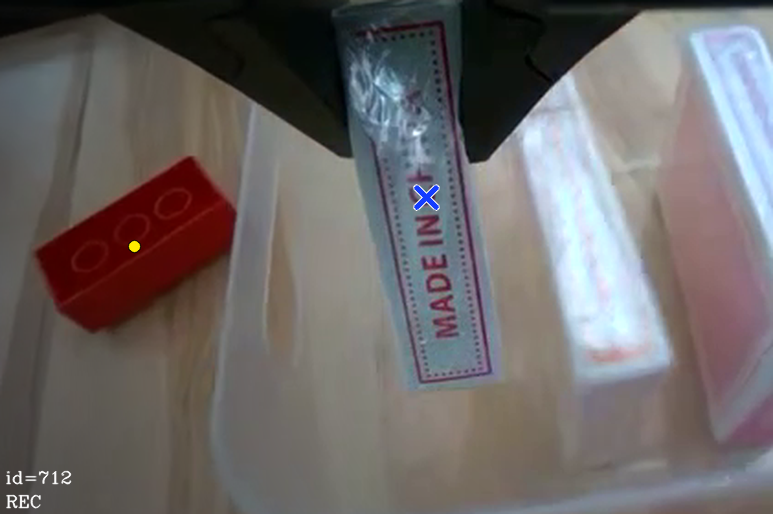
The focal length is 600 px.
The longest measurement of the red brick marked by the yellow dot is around 6.6 cm.
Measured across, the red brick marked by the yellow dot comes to 3.7 cm.
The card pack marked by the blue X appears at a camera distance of 9.3 cm.
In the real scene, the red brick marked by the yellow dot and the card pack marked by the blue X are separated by 15.9 cm, point to point.
